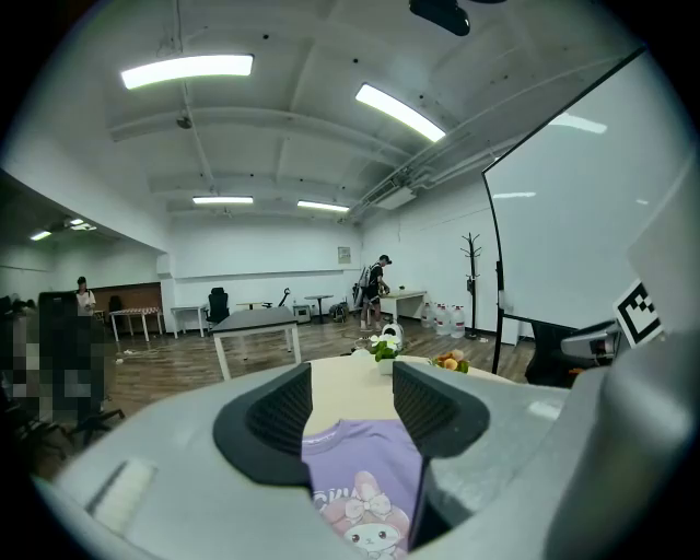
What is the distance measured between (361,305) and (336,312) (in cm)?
106.0

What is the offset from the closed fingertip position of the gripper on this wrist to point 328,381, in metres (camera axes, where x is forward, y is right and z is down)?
(0.413, -0.091, 0.290)

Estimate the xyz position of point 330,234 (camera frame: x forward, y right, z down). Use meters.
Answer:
(5.068, -0.682, -1.515)

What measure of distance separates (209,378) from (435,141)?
4118 millimetres

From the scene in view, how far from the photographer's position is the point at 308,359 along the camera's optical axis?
2227 mm

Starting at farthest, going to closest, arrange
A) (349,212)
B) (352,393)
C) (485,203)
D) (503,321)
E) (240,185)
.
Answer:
(349,212) > (240,185) > (485,203) > (503,321) > (352,393)

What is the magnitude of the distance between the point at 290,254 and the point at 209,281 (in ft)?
7.635

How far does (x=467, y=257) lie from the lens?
8.368 feet

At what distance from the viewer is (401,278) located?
4.051 meters

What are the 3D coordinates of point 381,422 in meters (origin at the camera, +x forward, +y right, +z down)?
(0.304, 0.064, 0.316)

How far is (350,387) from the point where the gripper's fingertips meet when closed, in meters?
0.469

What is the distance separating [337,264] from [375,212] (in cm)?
198.9

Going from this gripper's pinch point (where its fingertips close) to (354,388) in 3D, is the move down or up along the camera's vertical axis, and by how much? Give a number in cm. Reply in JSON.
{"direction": "down", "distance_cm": 28.6}

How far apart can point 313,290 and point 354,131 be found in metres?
3.985

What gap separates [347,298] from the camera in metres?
5.340

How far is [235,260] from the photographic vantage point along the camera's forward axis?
12.497 feet

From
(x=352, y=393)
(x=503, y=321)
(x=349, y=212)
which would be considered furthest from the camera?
(x=349, y=212)

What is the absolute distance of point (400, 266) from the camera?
4052 mm

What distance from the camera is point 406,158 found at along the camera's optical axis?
267.0cm

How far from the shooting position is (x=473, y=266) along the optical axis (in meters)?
2.342

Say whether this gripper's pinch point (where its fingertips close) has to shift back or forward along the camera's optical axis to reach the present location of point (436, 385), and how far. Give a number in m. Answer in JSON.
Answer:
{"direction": "back", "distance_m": 0.043}

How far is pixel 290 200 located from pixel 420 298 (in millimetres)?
4077

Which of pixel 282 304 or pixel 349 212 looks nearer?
pixel 282 304

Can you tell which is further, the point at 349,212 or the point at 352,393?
the point at 349,212

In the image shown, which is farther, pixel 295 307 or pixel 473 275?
pixel 295 307

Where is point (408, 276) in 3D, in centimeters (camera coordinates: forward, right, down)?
(385.8, 134.5, -15.5)

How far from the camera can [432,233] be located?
10.413 feet
